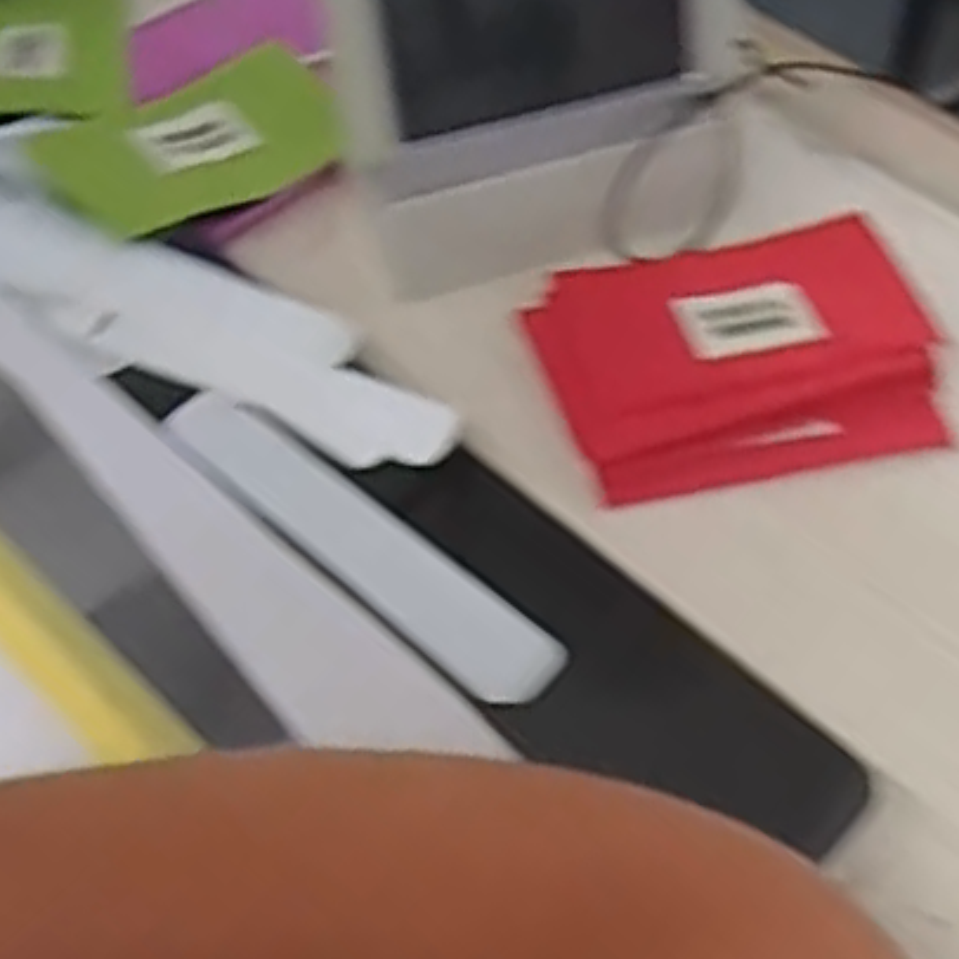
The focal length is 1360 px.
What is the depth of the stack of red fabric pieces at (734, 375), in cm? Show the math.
Opposite edges: (552, 400), (933, 323)
Real size ≈ 15.3 cm
Size in the image = √((933 - 552)² + (400 - 323)²) = 389 px
Depth = focal length × real size / size in the image = 1360 × 15.3 / 389 = 53.5 cm
